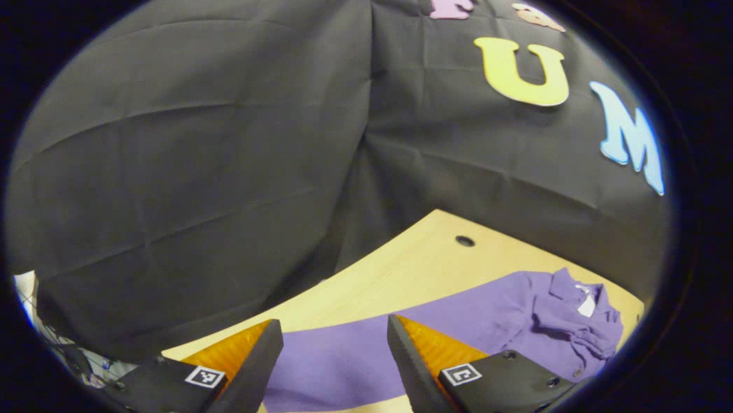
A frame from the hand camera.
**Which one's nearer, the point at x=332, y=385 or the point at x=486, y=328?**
the point at x=332, y=385

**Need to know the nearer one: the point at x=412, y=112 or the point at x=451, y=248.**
the point at x=451, y=248

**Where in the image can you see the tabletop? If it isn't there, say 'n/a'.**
x=405, y=279

